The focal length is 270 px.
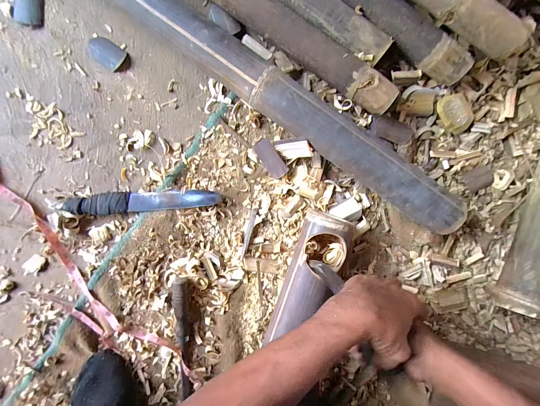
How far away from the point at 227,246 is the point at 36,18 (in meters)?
0.497

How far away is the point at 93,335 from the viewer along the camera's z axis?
0.459 m

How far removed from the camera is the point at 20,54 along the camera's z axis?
0.446 metres

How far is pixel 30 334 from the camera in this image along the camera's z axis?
455 mm

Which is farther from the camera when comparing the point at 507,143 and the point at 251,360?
the point at 507,143

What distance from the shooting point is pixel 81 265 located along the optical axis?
462 millimetres

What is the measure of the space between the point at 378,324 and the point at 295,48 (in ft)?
1.321

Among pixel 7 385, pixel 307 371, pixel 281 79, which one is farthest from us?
pixel 7 385

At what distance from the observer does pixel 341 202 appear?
48.0 cm

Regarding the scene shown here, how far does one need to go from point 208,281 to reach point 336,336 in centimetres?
27.5

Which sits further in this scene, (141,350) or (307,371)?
(141,350)

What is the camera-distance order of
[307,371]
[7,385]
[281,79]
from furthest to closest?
[7,385] > [281,79] > [307,371]

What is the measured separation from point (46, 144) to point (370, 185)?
0.548m

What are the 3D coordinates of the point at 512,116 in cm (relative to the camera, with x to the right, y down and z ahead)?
(43.4, -15.5, 47.9)

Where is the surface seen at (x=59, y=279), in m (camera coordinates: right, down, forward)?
(-0.363, 0.131, 0.461)

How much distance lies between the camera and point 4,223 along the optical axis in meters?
0.452

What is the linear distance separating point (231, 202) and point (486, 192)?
18.30 inches

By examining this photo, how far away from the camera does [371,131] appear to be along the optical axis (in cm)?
46.6

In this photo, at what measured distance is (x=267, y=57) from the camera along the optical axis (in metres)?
0.454

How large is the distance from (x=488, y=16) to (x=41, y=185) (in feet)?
2.434

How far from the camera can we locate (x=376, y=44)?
414 mm

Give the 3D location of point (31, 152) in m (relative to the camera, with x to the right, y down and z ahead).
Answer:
(-0.404, -0.085, 0.453)
